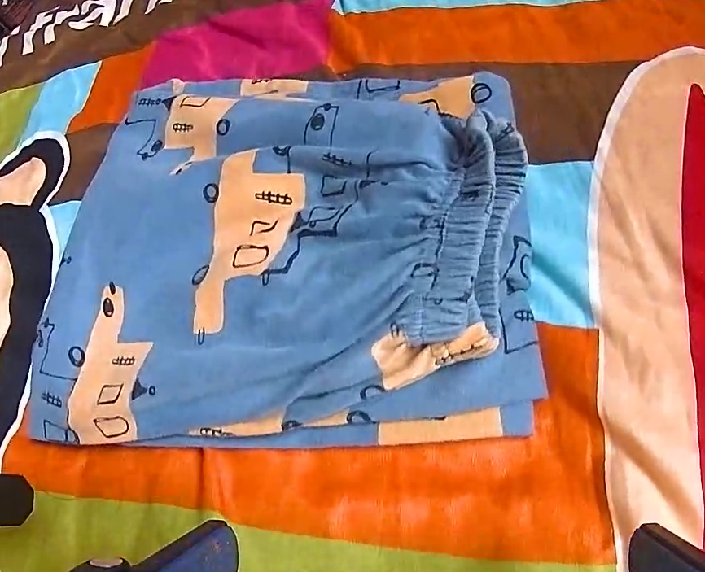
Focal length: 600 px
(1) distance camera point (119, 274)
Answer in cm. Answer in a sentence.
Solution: It's roughly 27.2 cm from the lens.
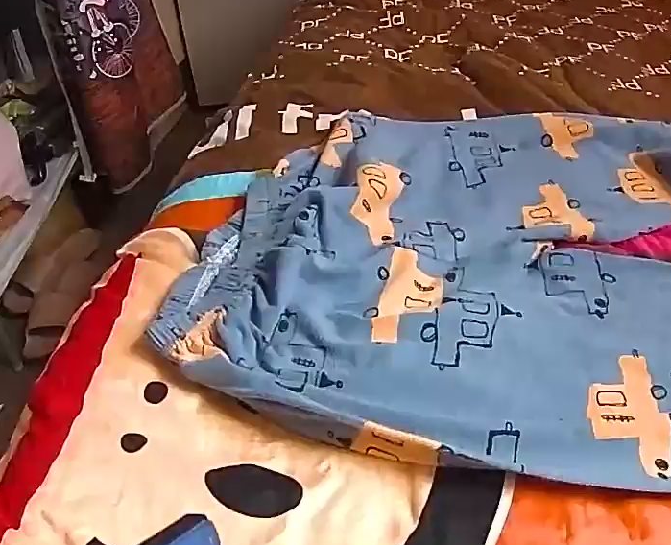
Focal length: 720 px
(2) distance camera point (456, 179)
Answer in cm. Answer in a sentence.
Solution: It's roughly 54.1 cm from the lens.
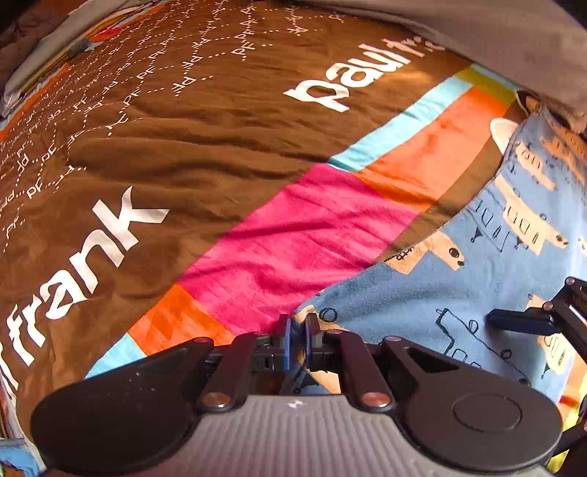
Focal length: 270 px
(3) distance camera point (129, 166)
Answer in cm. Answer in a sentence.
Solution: It's roughly 21.8 cm from the lens.
